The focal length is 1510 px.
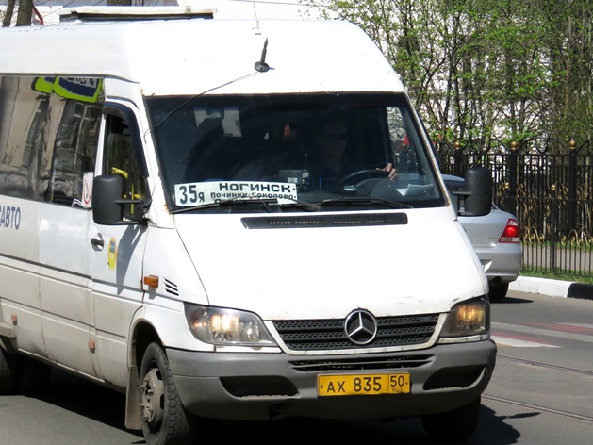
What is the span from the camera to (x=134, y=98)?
8497 millimetres

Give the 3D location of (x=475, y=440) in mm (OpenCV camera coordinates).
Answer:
(1005, 1225, 8589)

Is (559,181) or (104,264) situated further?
(559,181)

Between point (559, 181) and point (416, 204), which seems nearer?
point (416, 204)

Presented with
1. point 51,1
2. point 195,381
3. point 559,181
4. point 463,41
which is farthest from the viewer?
point 51,1

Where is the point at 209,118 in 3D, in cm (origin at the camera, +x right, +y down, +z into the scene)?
(-48, -58, 842)

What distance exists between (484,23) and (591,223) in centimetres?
1465

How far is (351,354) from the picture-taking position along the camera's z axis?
24.8 ft

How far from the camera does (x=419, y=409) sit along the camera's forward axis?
7.82 metres

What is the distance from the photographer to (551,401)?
10324 mm

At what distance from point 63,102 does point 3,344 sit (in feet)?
6.07

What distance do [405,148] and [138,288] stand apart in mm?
1768

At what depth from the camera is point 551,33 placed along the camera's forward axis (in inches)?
1581

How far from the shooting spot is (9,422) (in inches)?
369

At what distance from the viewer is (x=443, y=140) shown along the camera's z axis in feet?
114

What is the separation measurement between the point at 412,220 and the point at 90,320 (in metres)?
2.00

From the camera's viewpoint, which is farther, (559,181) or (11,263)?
(559,181)

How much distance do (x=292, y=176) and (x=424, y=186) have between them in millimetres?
783

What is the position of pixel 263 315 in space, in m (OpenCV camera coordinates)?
(-0.16, 0.46, 7.48)

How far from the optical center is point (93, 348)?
28.7 ft

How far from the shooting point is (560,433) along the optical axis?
8.96 meters

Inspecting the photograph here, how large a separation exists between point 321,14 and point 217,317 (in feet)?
99.4

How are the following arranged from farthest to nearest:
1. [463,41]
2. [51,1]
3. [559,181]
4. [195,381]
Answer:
[51,1] → [463,41] → [559,181] → [195,381]
